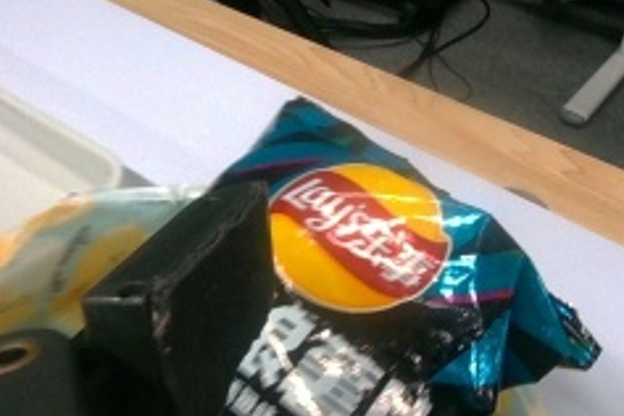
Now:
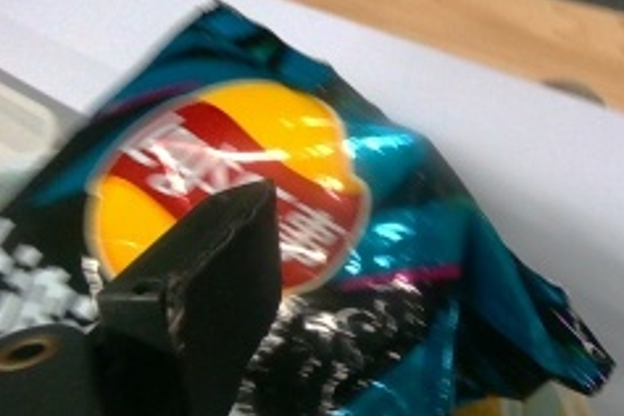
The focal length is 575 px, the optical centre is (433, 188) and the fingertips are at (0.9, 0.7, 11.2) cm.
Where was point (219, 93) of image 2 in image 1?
[341, 167]
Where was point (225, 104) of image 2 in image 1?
[352, 175]
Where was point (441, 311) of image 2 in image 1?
[498, 318]
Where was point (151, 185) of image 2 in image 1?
[307, 224]
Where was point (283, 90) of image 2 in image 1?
[392, 172]
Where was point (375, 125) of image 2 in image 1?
[454, 203]
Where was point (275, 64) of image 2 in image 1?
[357, 151]
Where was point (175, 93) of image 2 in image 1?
[304, 163]
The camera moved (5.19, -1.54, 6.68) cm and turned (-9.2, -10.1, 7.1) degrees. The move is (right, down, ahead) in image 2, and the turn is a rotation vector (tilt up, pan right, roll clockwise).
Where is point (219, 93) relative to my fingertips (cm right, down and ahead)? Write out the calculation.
Match in image 1: (341, 167)
Lens distortion: small
Without the rotation = (341, 167) rotated by (9.2, 10.1, -7.1) degrees = (435, 79)
Parallax in x = 435 - 219 = 216 px
Pixels from centre = 435 - 433 = 2 px
Depth = (focal length * move right - pixels from centre * move ahead) / parallax = (575 * 5.19 - 2 * 6.68) / 216 = (2984.25 - 13.36) / 216 = 2970.89 / 216 = 13.8 cm
Right of the camera = (x - centre x) * depth / focal length = (219 - 433) * 13.8 / 575 = -5.1 cm
Down from the camera = (y - centre y) * depth / focal length = (93 - 188) * 13.8 / 575 = -2.3 cm
From the fingertips = (right, down, depth) - fingertips = (-5.1, -2.3, 13.8) - (0.9, 0.7, 11.2) = (-6.0, -3.0, 2.6) cm
Between the fingers? no
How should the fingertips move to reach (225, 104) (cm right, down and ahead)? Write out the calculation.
Match in image 1: (352, 175)
Lens distortion: small
Without the rotation = (352, 175) rotated by (9.2, 10.1, -7.1) degrees = (447, 86)
Parallax in x = 447 - 225 = 222 px
Pixels from centre = 447 - 433 = 14 px
Depth = (focal length * move right - pixels from centre * move ahead) / parallax = (575 * 5.19 - 14 * 6.68) / 222 = (2984.25 - 93.52) / 222 = 2890.73 / 222 = 13.0 cm
Right of the camera = (x - centre x) * depth / focal length = (225 - 433) * 13.0 / 575 = -4.7 cm
Down from the camera = (y - centre y) * depth / focal length = (104 - 188) * 13.0 / 575 = -1.9 cm
From the fingertips = (right, down, depth) - fingertips = (-4.7, -1.9, 13.0) - (0.9, 0.7, 11.2) = (-5.6, -2.6, 1.8) cm
Between the fingers? no
